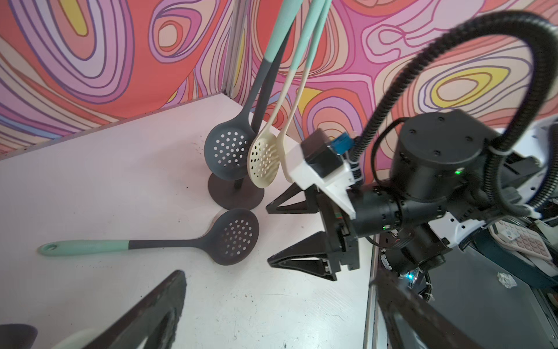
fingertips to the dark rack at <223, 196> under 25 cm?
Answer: no
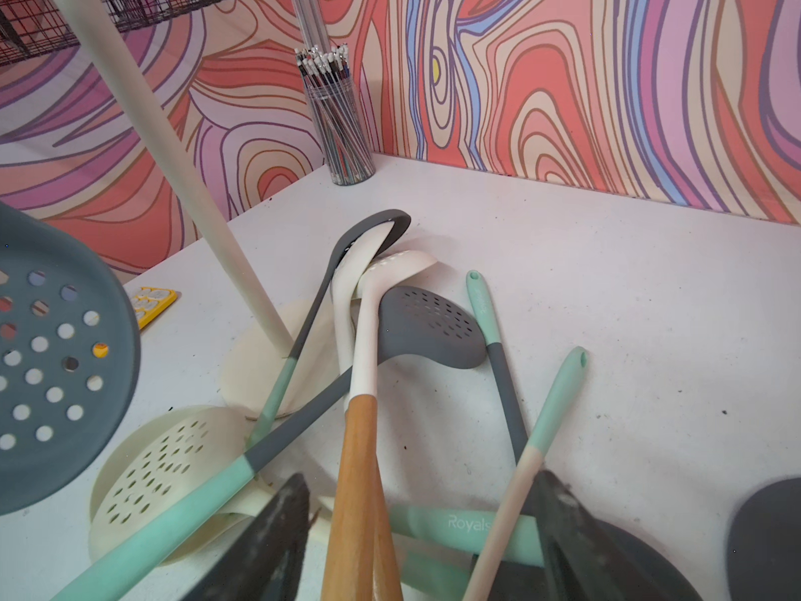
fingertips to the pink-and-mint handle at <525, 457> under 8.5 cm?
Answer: no
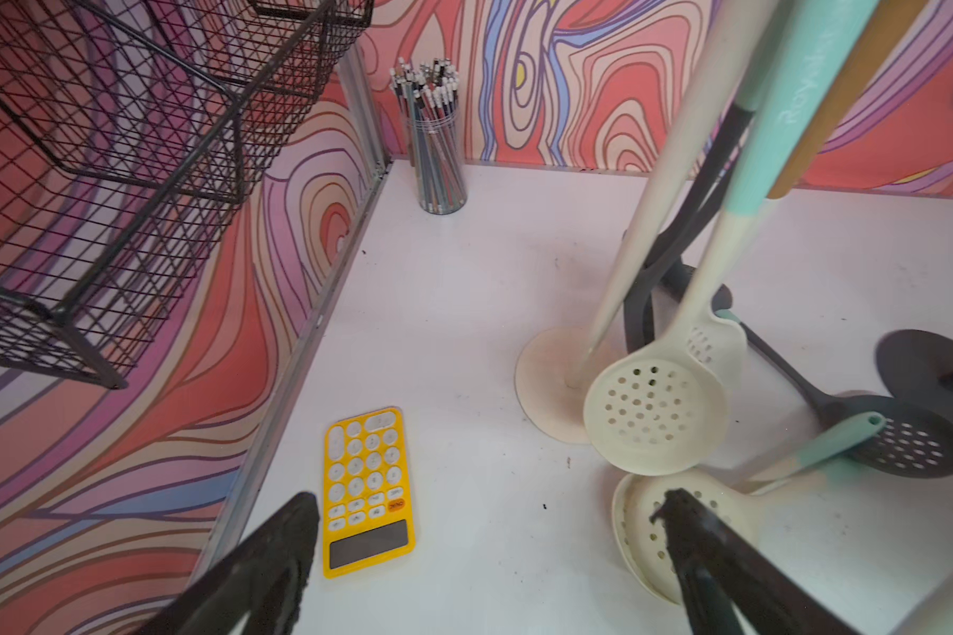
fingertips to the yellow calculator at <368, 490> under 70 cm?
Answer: yes
